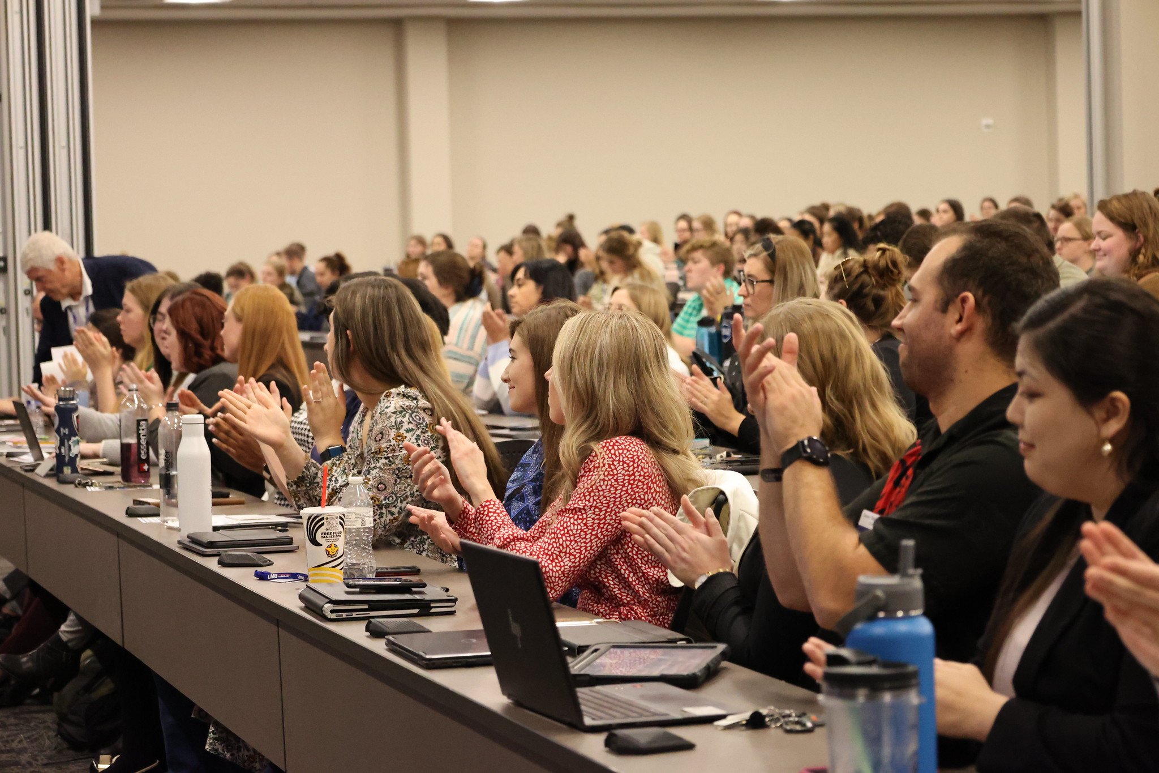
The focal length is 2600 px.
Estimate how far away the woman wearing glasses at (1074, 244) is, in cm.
1347.0
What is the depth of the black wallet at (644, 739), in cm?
286.8
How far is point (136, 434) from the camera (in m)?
7.613
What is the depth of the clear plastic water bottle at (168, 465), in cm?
656.0
